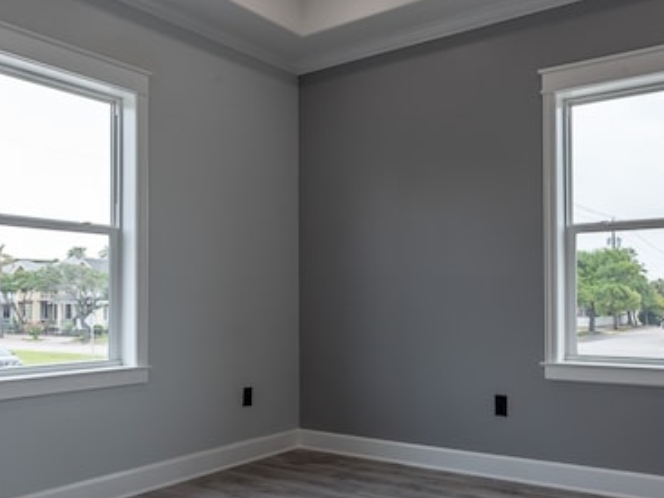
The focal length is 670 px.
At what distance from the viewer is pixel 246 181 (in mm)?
4303

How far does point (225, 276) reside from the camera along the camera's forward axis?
413 cm

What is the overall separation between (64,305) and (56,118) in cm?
91

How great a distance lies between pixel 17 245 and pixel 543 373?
268 cm

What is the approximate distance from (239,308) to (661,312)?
2.43 meters

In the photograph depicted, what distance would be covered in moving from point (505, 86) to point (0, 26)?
2.47 m

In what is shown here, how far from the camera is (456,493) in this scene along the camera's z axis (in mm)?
3324

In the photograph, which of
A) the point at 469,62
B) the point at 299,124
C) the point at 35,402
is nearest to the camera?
the point at 35,402

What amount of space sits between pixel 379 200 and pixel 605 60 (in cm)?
155

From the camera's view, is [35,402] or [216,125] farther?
[216,125]

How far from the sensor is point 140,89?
373cm

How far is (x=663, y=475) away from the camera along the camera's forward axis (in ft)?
10.0

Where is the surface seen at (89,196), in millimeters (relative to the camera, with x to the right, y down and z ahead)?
(-1231, -259, 3606)

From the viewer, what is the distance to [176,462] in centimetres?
375

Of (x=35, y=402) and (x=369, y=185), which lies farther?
(x=369, y=185)

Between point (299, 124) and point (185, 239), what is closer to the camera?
point (185, 239)

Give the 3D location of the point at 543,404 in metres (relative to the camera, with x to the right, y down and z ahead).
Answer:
(1.14, 0.84, 3.46)

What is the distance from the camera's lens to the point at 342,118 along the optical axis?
175 inches

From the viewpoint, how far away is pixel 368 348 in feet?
13.9

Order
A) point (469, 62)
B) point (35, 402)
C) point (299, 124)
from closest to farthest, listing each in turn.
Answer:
point (35, 402) < point (469, 62) < point (299, 124)

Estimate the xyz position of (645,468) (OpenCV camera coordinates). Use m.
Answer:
(1.55, 1.08, 3.12)

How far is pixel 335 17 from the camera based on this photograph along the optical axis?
4.05 meters

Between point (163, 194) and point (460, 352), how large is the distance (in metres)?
1.88
